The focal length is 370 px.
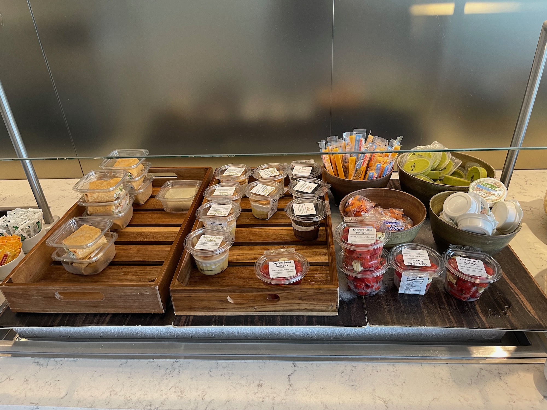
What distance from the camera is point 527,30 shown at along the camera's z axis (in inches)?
80.9

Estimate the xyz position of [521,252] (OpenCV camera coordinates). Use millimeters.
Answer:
(878, 168, 1290)

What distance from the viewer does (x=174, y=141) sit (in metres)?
2.46

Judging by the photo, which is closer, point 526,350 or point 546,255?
point 526,350

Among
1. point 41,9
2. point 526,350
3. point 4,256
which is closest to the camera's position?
point 526,350

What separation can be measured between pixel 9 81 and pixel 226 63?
4.49ft

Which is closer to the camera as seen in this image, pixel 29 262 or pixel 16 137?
pixel 29 262

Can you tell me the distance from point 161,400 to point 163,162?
1057 mm

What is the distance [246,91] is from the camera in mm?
2289

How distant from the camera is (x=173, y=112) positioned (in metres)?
2.35

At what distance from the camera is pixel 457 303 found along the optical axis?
41.4 inches

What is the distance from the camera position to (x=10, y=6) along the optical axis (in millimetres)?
2076

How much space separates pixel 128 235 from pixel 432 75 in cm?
194

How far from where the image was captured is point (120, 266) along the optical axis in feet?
3.88

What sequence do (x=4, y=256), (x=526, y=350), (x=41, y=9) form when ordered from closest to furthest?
(x=526, y=350), (x=4, y=256), (x=41, y=9)

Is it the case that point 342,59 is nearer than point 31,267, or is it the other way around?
point 31,267

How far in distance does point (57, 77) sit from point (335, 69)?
1.72 metres

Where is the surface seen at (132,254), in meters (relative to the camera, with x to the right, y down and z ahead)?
(-0.47, 0.17, 1.23)

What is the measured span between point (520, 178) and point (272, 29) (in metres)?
1.53

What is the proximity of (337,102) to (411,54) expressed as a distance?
1.64 ft

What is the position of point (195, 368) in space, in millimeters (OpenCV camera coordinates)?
(-226, 472, 1051)

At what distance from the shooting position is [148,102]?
7.63 feet

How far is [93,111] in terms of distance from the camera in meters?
2.37
